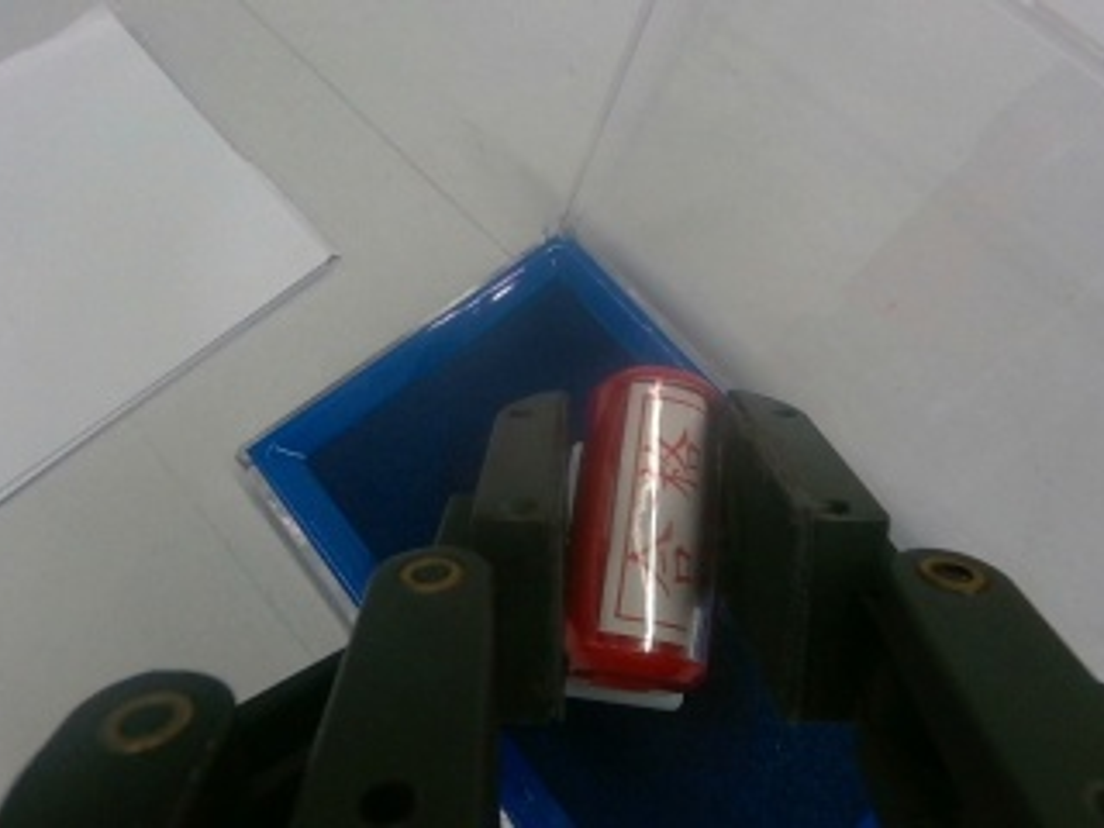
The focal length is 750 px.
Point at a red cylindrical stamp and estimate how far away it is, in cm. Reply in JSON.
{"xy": [643, 539], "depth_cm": 9.3}
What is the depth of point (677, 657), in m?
0.089
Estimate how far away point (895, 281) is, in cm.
18.5
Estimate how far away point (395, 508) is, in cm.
14.6
